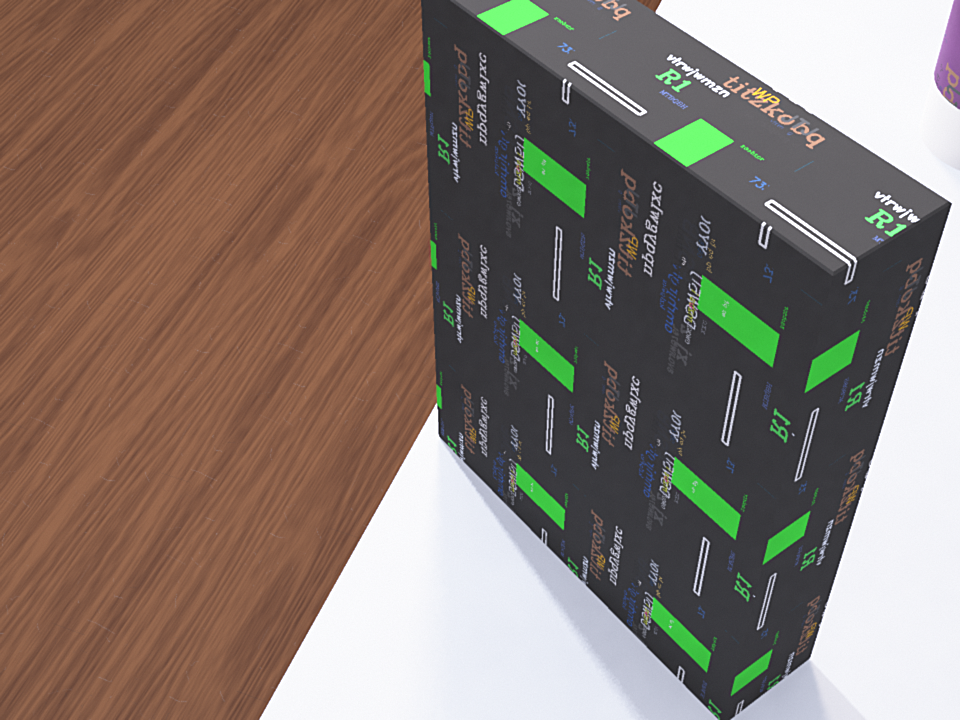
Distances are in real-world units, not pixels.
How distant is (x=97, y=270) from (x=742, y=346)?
5.885ft

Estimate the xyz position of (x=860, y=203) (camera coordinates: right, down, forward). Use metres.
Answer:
(0.118, -0.048, 0.432)

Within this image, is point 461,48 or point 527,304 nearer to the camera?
point 461,48

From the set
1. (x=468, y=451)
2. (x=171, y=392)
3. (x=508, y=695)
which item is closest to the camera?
(x=508, y=695)

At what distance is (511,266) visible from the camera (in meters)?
0.568

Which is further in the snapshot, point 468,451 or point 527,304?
point 468,451

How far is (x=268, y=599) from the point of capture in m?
1.713

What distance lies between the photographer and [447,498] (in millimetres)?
688

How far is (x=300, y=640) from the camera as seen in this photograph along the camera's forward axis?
1.672 metres

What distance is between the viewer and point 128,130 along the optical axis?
2.363 m

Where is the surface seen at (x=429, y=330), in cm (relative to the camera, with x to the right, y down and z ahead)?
(-7.3, -4.3, 203.2)

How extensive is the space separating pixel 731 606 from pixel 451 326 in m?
0.183

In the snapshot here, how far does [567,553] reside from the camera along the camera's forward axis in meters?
0.651

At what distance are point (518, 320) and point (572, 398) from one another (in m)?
0.040

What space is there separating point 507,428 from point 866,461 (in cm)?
17.9

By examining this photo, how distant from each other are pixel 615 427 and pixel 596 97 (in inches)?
5.75

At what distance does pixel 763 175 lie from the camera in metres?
0.442

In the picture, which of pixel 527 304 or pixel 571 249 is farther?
pixel 527 304

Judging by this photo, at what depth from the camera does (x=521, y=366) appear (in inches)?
23.70

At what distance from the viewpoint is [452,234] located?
1.962 ft

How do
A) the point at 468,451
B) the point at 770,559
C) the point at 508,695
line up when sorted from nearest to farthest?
the point at 770,559 < the point at 508,695 < the point at 468,451

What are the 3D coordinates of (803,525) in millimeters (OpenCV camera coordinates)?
(120, 61, 518)

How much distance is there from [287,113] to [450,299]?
6.022ft
